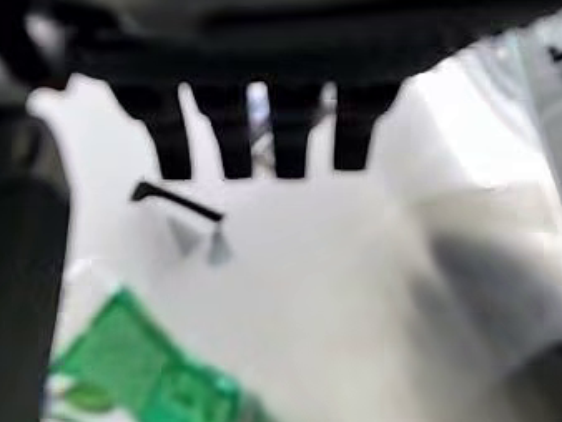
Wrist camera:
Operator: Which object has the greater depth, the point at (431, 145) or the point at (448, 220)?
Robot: The point at (431, 145).
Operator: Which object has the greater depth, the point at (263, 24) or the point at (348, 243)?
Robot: The point at (348, 243).
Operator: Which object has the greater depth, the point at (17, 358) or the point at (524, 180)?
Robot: The point at (524, 180).
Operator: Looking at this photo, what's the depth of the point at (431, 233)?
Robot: About 16.0 cm.
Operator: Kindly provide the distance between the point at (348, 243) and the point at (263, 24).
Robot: About 14.5 cm.
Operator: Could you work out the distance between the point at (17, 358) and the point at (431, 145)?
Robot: About 17.5 cm.
